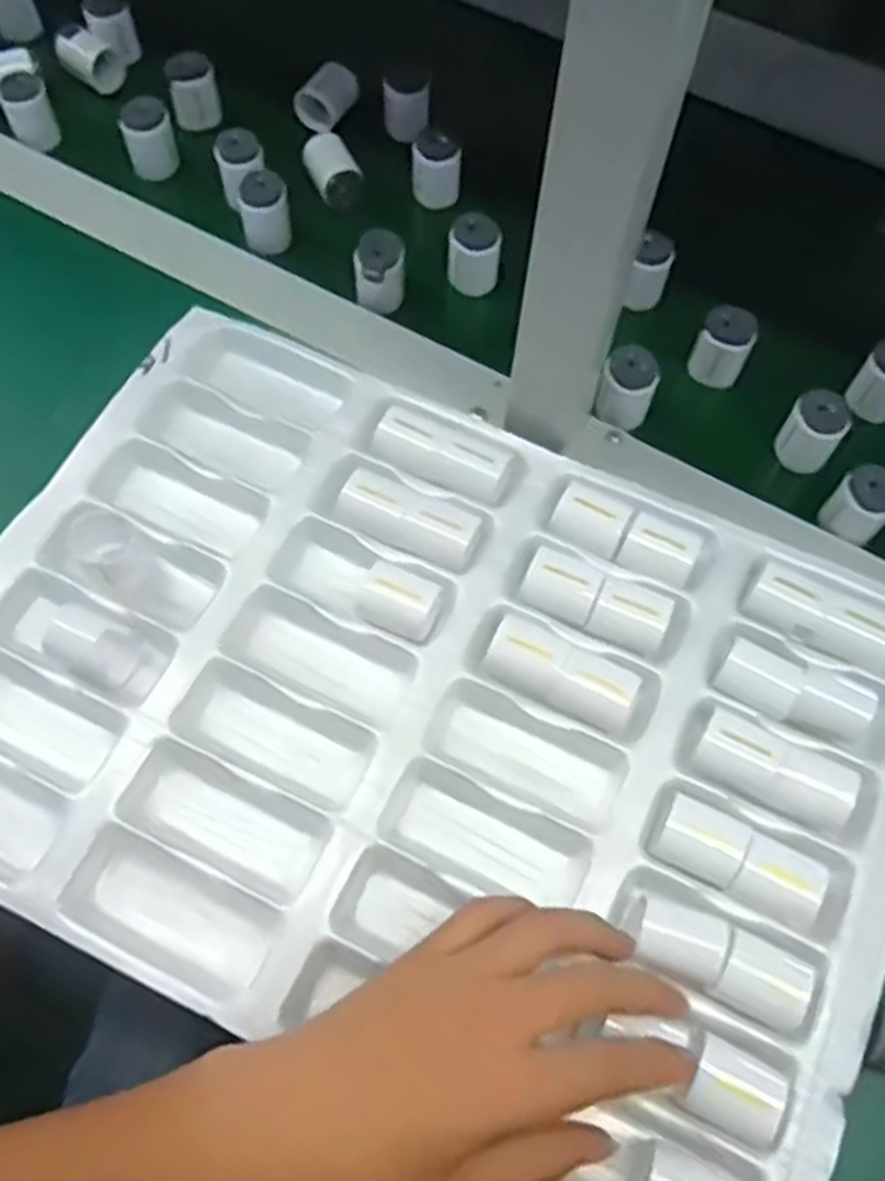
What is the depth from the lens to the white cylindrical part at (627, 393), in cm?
53.0
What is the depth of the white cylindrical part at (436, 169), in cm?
60.7
